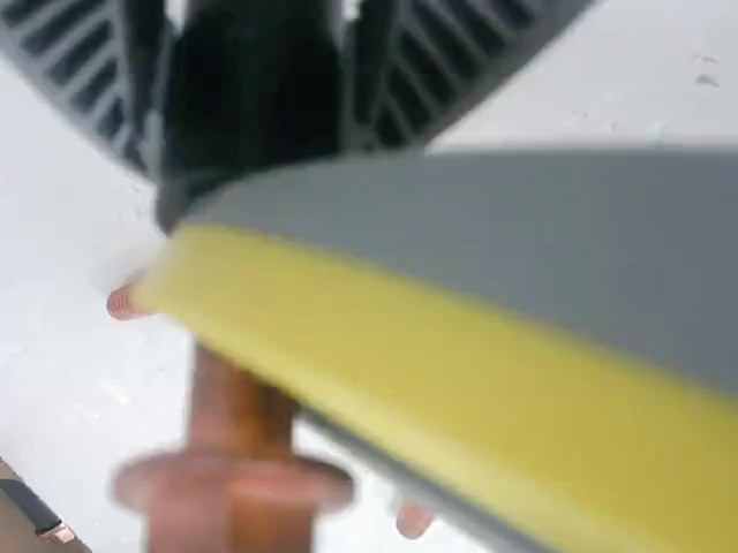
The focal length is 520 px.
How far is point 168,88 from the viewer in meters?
0.083

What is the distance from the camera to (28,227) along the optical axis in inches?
12.65

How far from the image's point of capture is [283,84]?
80 millimetres

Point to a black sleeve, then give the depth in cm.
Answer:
(248, 104), 7.9 cm

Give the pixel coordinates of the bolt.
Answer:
(231, 460)
